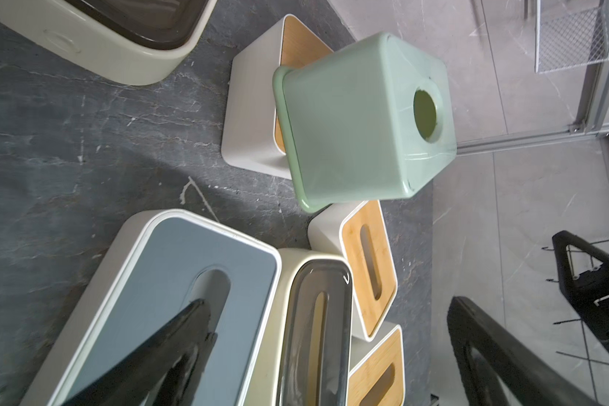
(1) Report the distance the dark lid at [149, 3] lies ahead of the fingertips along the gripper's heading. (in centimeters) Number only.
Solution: 13.5
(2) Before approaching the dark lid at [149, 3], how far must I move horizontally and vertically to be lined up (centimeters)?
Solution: left 12.2 / up 11.0
